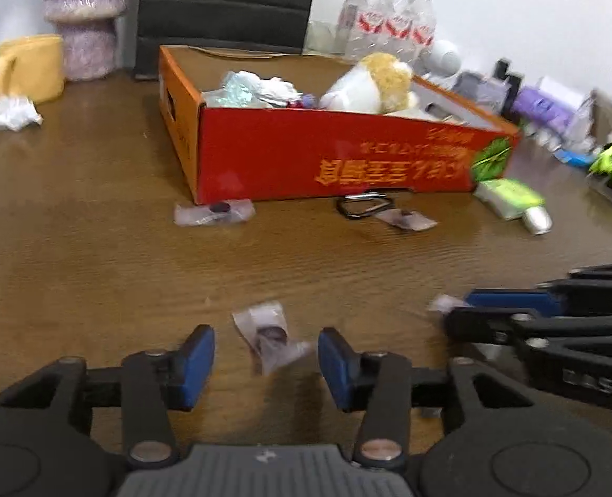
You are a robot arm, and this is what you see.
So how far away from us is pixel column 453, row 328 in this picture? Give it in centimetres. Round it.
about 20 centimetres
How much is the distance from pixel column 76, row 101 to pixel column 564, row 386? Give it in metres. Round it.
about 0.52 metres
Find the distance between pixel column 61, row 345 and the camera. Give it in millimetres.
about 150 millimetres
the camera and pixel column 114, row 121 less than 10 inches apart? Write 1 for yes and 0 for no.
0
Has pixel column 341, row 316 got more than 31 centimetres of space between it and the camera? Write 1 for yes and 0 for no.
0
